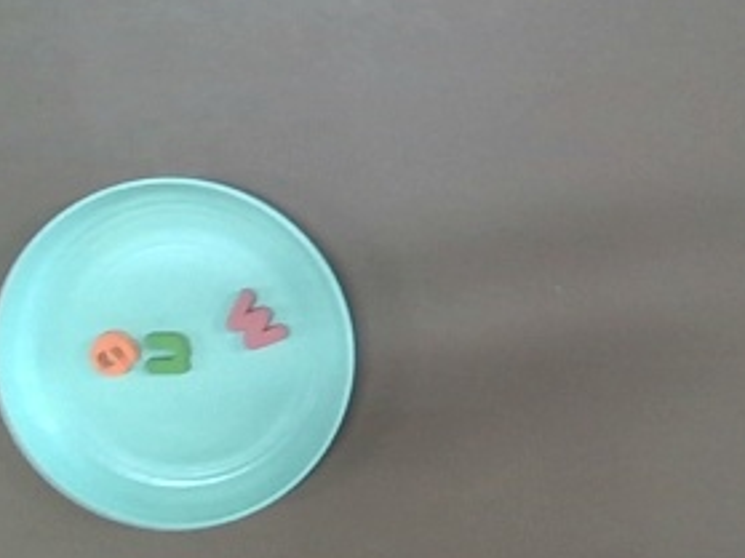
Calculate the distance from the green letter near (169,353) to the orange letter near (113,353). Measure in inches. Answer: 1.2 inches
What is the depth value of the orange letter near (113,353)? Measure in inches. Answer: 22.8 inches
